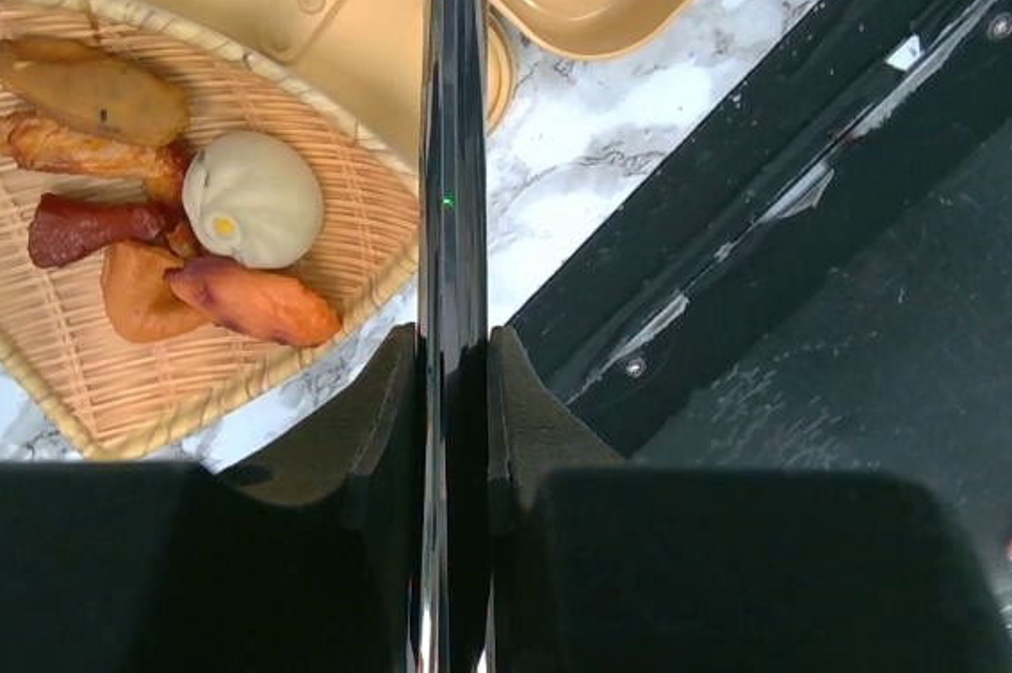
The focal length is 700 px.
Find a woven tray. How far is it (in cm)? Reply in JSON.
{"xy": [123, 397], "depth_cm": 33.6}
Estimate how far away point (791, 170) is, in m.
0.348
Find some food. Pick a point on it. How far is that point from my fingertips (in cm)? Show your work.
Where the fingertips would meet: at (457, 343), depth ≈ 14.9 cm
Food: at (100, 95), depth ≈ 25.6 cm
Ahead = object depth − fingertip depth = 25.6 − 14.9 = 10.7 cm
Right of the fingertips ≈ -13.6 cm
Down from the fingertips ≈ -7.8 cm
Total distance = √(ahead² + right² + down²) = √(10.7² + (-13.6)² + (-7.8)²) = 19.0 cm
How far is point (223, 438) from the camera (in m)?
0.390
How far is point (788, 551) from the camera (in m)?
0.031
